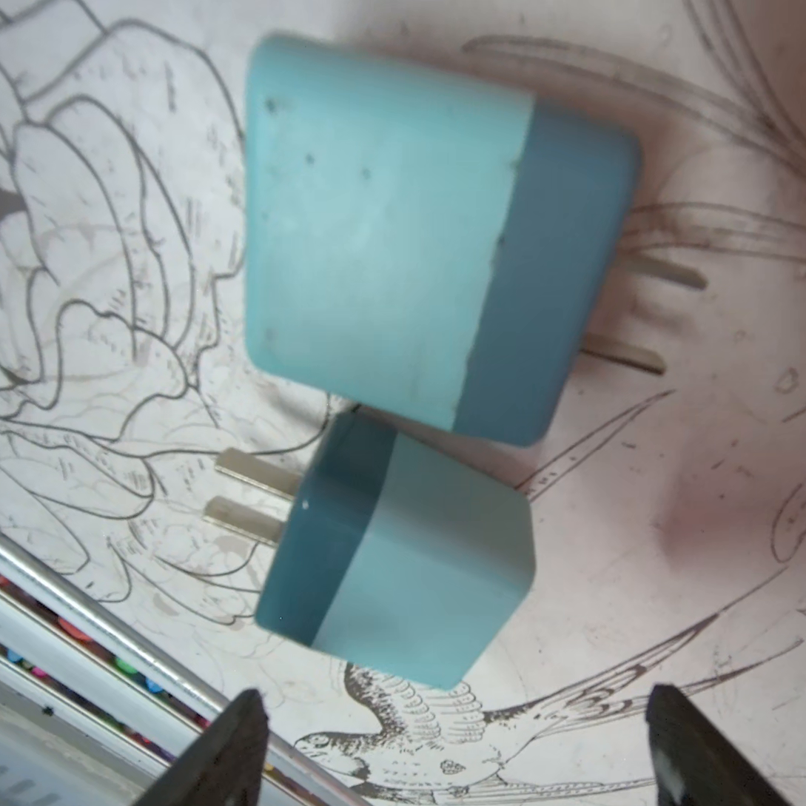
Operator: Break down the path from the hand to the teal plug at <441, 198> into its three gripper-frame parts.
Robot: left by 0.3 centimetres, up by 8.5 centimetres and back by 0.1 centimetres
